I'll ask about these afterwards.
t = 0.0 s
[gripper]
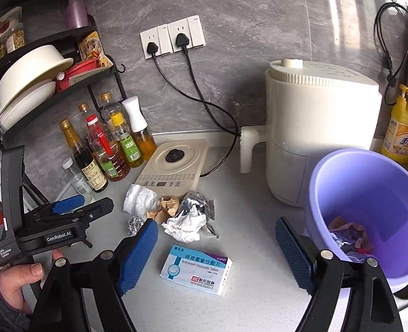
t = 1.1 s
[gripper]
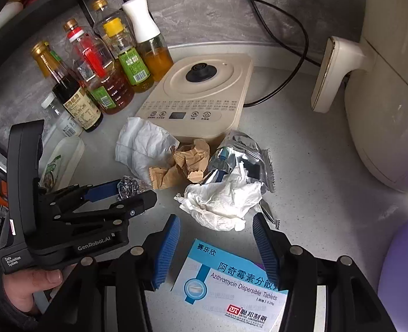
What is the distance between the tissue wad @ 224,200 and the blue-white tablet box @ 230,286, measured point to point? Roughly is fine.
8 cm

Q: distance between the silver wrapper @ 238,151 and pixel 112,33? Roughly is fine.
32 cm

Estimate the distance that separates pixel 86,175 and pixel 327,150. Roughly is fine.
38 cm

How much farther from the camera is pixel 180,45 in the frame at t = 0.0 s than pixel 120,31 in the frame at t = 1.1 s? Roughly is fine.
12 cm

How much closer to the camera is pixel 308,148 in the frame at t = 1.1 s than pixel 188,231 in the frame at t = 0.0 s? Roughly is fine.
10 cm

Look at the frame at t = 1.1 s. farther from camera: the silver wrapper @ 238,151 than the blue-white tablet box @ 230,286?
yes

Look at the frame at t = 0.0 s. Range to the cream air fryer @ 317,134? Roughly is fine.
21 cm

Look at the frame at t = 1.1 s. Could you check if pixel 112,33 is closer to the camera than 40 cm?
yes

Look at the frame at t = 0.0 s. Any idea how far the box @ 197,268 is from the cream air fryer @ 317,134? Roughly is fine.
27 cm

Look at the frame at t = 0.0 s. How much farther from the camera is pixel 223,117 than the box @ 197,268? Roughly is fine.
24 cm

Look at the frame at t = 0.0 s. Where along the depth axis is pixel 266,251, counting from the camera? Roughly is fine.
27 cm

